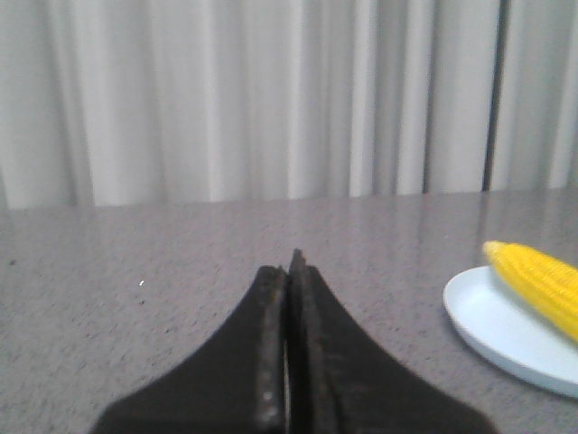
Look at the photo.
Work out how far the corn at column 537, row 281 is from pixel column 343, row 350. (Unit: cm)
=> 37.1 centimeters
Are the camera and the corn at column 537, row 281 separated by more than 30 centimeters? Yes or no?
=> yes
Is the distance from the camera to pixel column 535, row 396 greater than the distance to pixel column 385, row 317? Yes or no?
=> no
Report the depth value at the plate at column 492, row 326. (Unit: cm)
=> 38.0 centimeters
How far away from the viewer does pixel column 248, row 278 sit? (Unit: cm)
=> 47.1 centimeters
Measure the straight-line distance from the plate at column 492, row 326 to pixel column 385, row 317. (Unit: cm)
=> 8.9 centimeters
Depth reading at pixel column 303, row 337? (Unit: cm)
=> 8.6 centimeters
